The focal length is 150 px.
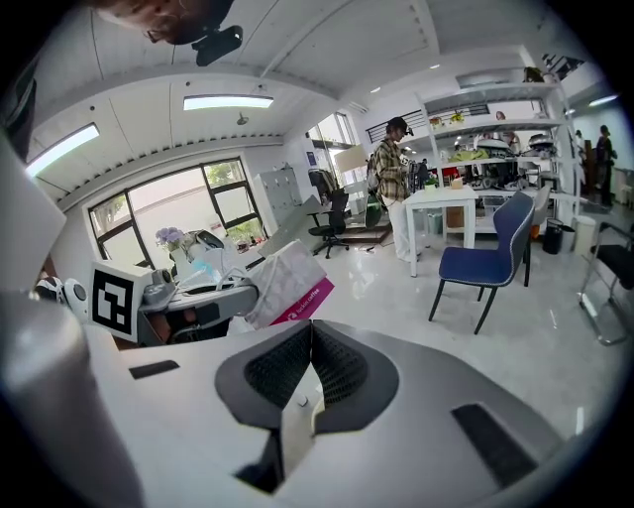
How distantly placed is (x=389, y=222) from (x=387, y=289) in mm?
1707

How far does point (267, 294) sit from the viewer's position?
18.8cm

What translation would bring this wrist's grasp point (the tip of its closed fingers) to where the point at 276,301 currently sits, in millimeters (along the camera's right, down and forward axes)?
(-41, 16, 85)

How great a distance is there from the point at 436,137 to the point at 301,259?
254.1cm

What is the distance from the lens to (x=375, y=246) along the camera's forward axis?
2.320m

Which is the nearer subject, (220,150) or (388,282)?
(388,282)

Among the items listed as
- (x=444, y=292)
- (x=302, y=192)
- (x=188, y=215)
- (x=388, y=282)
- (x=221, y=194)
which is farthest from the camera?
(x=302, y=192)

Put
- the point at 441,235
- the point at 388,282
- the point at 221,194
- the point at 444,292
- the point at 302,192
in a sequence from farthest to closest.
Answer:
the point at 302,192
the point at 221,194
the point at 441,235
the point at 388,282
the point at 444,292

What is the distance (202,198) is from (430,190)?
12.854 ft

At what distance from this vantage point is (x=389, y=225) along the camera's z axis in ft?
8.627

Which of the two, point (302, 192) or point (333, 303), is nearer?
point (333, 303)

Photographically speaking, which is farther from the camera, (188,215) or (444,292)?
(188,215)

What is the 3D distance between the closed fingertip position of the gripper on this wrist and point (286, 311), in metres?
0.120

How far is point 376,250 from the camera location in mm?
2172

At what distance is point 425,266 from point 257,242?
3.346m

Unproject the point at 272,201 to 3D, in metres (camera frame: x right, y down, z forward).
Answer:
(-0.856, -1.010, 3.099)

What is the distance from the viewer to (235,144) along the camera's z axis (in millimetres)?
2736

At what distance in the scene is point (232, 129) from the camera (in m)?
2.367

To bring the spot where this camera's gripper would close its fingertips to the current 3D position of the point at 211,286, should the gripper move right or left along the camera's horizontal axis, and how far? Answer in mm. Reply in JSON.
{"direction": "left", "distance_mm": 139}

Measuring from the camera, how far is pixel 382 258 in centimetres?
190.7

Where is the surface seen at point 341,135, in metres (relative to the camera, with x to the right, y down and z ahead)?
(1.211, -4.839, 5.488)

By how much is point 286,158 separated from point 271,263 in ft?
14.458

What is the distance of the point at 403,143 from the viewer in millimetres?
5322

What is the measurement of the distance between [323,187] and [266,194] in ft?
5.807

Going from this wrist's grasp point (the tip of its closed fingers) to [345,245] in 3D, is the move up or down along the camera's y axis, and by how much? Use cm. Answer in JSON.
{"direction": "up", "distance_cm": 11.4}

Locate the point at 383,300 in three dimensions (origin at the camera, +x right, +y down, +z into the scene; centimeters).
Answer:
(63.5, 45.7, 124.0)

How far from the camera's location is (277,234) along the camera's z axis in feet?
10.163
